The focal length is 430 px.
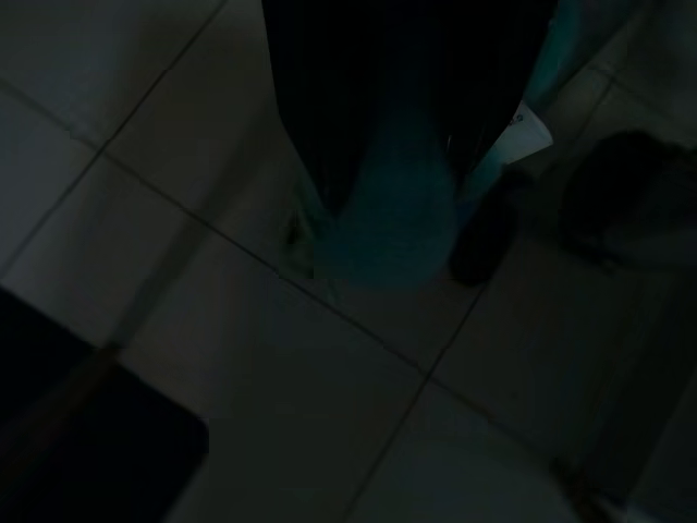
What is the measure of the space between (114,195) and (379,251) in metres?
0.672

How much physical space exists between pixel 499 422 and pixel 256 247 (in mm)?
474

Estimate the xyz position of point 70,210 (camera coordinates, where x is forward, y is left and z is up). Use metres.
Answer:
(0.649, 0.424, 0.087)

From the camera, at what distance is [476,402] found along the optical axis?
68.4 centimetres

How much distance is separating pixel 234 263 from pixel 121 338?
20.3cm

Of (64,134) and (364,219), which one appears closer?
(364,219)

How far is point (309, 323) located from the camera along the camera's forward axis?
661mm

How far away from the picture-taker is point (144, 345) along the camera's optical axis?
0.641 metres

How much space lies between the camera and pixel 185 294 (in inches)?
25.50

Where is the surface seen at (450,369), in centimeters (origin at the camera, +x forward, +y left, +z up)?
(68.1, -16.0, -16.1)

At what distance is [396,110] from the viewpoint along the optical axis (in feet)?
0.245

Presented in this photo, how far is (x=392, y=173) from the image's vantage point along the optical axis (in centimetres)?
8.2

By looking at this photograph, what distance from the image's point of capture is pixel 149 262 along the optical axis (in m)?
0.649

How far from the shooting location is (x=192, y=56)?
685 mm

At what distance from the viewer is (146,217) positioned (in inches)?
25.72

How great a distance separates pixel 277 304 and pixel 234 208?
160 mm

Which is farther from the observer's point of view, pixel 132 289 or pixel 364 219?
pixel 132 289

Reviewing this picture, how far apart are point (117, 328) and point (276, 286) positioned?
0.810 ft

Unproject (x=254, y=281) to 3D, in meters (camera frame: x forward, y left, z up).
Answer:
(0.655, 0.144, -0.020)

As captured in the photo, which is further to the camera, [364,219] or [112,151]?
[112,151]

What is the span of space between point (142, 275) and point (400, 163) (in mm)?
653
